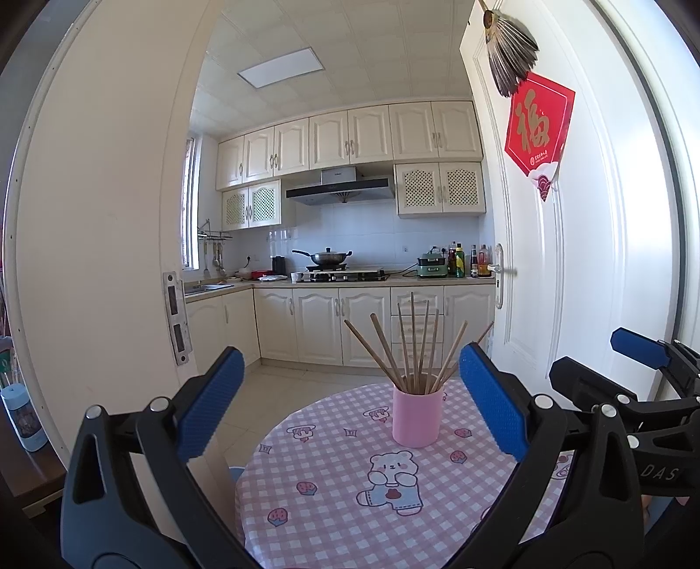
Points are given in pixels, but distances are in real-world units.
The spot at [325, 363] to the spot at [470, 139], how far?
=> 224 centimetres
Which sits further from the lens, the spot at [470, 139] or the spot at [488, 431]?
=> the spot at [470, 139]
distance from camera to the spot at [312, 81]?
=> 168 centimetres
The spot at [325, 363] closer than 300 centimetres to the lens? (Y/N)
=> Y
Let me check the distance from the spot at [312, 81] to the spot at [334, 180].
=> 88 centimetres
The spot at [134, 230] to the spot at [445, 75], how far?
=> 216 centimetres
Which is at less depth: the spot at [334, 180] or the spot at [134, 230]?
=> the spot at [134, 230]
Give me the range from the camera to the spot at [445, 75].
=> 157 centimetres
